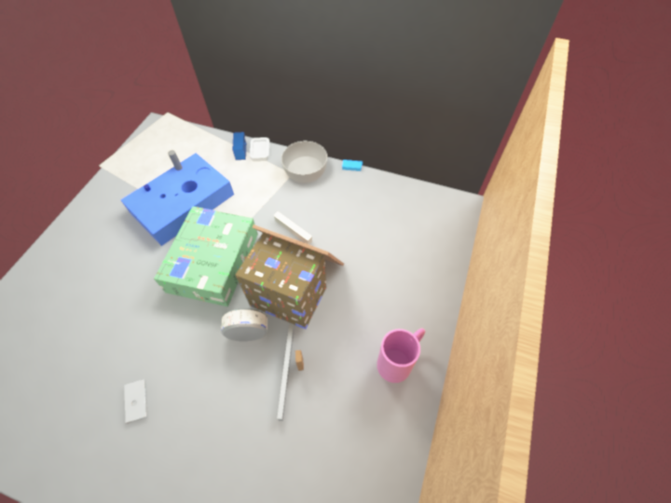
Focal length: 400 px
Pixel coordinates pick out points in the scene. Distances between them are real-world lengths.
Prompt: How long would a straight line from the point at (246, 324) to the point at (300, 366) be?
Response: 12.6 cm.

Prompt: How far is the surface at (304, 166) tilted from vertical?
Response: 90°.

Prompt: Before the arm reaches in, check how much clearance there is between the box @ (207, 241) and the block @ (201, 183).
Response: 1.1 cm.

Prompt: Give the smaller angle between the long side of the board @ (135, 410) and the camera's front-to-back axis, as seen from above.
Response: 16°.

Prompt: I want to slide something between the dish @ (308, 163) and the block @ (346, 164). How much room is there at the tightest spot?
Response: 4.0 cm.

